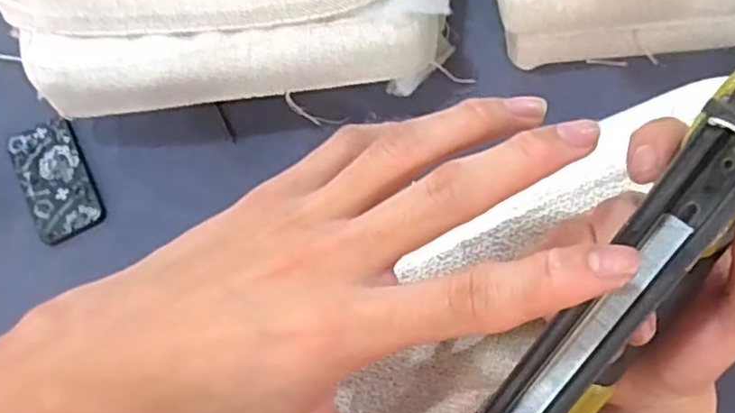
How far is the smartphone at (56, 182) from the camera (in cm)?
81.4
